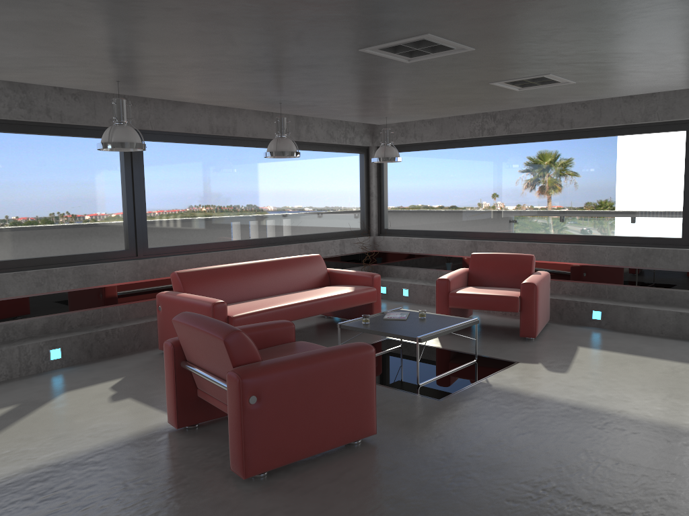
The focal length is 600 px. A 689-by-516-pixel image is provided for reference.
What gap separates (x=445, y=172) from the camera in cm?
919

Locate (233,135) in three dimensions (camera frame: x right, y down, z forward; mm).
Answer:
(-1440, -1597, 7763)

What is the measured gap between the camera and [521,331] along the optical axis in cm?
671

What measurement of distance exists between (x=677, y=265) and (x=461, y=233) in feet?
9.81

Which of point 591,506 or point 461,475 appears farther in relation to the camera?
point 461,475

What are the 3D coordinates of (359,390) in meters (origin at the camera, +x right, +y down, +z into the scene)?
(0.10, 0.87, 3.92)

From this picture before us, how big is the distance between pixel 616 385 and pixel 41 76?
17.6 ft

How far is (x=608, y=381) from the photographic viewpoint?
521 centimetres

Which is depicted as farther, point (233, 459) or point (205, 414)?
point (205, 414)

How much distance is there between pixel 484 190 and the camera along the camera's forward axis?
28.8 feet

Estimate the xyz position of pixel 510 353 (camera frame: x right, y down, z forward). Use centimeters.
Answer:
(172, 99, 618)

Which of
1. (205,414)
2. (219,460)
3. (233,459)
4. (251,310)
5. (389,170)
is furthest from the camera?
(389,170)

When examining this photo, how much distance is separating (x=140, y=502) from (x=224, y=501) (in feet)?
1.53

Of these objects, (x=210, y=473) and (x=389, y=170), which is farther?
(x=389, y=170)

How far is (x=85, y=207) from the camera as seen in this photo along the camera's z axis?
6519mm

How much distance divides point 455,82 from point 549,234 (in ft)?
11.8

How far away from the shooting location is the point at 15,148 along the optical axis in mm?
5968

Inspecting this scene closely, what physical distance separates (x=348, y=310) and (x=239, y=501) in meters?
4.61

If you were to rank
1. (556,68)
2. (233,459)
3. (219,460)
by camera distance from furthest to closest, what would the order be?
(556,68) > (219,460) > (233,459)

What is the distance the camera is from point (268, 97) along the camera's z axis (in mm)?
5862

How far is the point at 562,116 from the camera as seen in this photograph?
25.4 feet

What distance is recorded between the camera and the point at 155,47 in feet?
12.6

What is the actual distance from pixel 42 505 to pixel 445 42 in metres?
3.66
